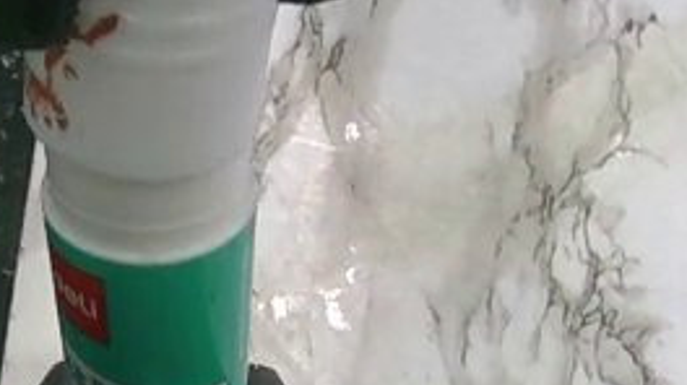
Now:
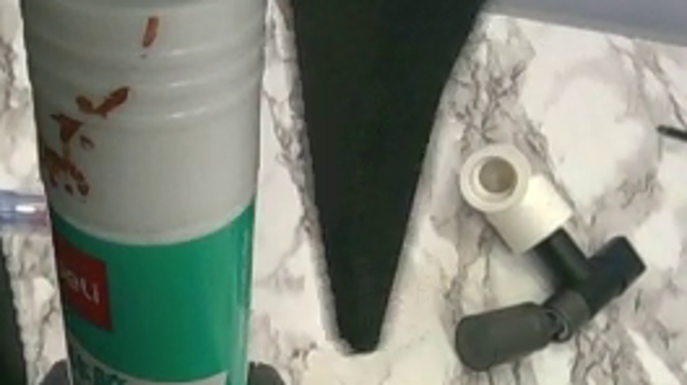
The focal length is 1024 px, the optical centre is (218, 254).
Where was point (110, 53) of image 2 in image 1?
moved
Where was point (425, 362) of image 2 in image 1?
out of view
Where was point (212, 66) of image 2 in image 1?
moved
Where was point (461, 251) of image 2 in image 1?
out of view
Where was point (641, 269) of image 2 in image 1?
out of view
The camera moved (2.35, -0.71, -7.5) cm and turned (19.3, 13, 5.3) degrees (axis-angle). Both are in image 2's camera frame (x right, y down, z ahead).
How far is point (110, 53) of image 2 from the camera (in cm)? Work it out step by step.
Match in image 1: it moved, so can't triangulate
Estimated depth ≈ 7.6 cm
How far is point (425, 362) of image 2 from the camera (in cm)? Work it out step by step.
Match in image 1: out of view, so can't triangulate
Estimated depth ≈ 50.5 cm
